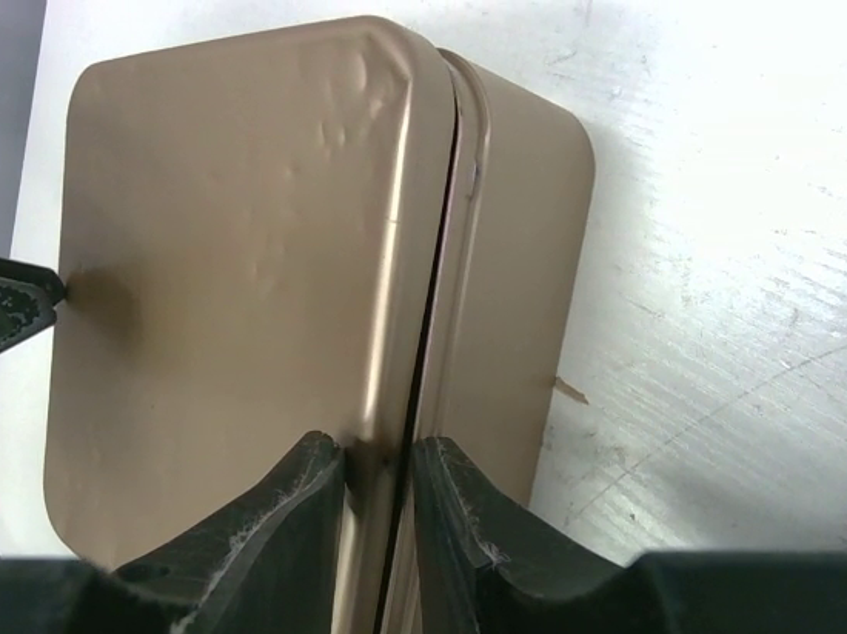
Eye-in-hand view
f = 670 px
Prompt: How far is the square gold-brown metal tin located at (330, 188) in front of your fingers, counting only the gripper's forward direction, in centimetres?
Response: 4.3 cm forward.

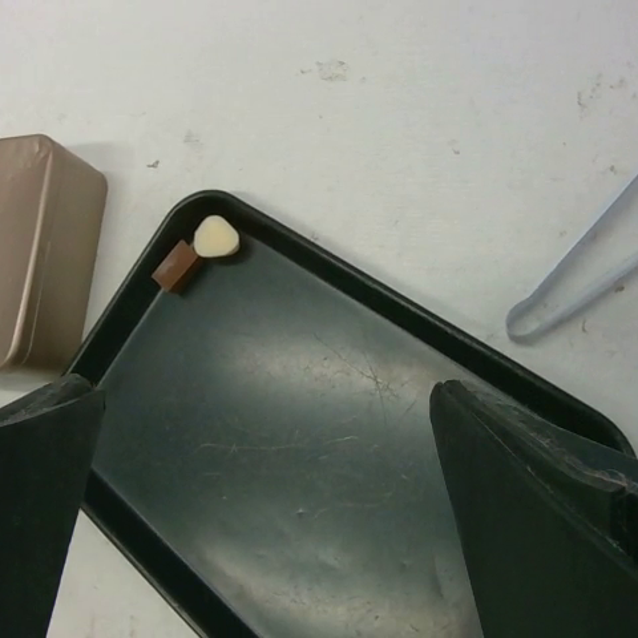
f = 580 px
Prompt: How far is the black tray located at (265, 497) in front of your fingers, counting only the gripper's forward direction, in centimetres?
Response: 7.1 cm forward.

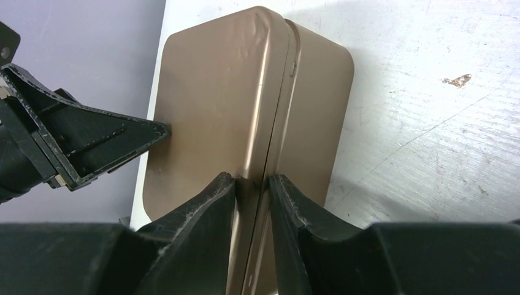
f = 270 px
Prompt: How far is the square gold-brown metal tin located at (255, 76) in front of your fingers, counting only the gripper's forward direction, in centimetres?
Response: 3.1 cm forward.

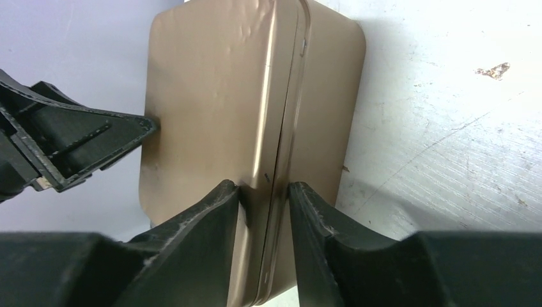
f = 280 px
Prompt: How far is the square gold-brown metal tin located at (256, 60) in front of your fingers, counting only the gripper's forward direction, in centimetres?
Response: 3.5 cm forward.

